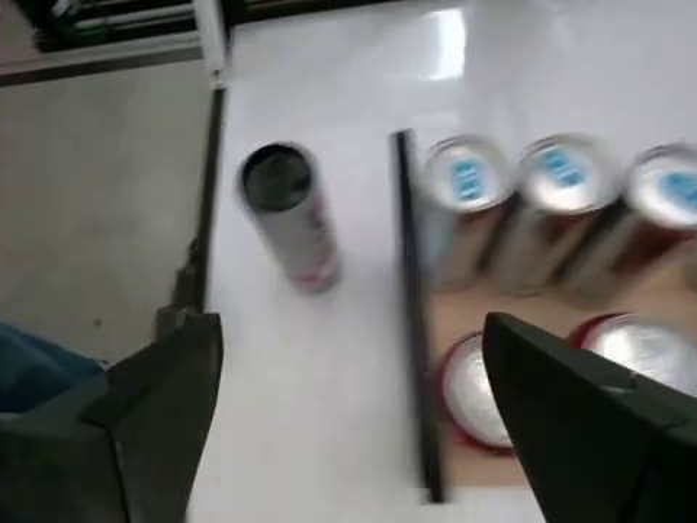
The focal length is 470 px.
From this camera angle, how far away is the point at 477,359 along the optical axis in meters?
0.239

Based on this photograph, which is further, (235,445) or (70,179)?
(70,179)

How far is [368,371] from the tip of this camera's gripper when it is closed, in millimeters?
309

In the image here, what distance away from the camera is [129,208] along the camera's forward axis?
55.92 inches

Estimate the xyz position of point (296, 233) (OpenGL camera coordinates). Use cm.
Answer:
(-3.7, 2.0, -32.7)

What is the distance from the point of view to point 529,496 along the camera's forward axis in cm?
35.9

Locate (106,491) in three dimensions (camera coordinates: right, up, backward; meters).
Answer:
(-0.028, -0.027, -0.053)

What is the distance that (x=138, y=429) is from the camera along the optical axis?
60 millimetres

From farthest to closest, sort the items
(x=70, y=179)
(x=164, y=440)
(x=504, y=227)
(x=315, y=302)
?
(x=70, y=179), (x=315, y=302), (x=504, y=227), (x=164, y=440)

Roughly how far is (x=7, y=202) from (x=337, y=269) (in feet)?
5.115

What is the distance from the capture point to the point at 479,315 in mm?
369

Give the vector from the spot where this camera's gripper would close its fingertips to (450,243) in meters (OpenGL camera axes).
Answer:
(0.061, 0.030, -0.189)

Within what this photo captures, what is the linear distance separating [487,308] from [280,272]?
19.3 centimetres

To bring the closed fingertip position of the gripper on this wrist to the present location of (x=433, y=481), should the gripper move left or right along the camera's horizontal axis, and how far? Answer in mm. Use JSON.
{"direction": "right", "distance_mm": 36}

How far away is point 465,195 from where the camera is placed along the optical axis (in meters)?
0.266

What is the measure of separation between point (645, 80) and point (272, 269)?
0.427m

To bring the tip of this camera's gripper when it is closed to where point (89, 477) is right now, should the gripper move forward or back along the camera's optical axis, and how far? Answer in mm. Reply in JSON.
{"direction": "back", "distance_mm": 60}

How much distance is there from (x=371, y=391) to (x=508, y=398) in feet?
1.029

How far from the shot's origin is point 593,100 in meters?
0.499

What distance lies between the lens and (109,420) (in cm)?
5.7

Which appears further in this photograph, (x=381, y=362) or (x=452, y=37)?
(x=452, y=37)

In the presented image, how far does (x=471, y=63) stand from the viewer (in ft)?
1.763

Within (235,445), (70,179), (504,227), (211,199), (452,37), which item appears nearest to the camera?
(504,227)

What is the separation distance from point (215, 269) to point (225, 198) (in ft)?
0.272

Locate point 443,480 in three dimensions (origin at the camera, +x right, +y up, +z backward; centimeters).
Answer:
(4.2, -9.7, -21.2)

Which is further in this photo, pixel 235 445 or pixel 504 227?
pixel 235 445

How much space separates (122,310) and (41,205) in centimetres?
52.2
